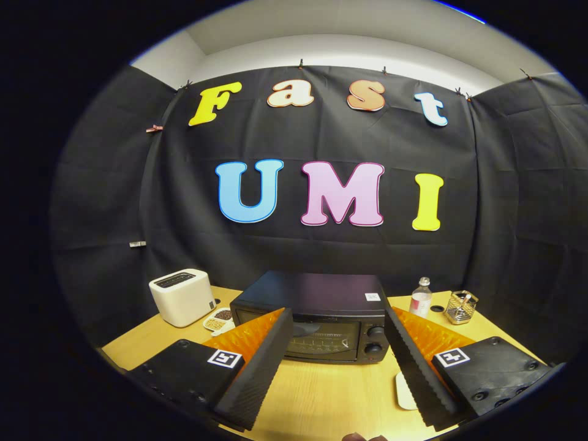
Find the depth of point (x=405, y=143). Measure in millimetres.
Close to 817 millimetres.
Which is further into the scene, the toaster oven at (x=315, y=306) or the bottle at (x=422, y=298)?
The bottle, I'd say.
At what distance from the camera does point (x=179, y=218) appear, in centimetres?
Roughly 94.1 centimetres.
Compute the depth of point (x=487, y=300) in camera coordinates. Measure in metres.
Its depth is about 0.619 metres.
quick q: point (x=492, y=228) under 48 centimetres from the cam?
No
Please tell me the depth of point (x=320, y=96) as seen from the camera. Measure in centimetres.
Maybe 85.3 centimetres.
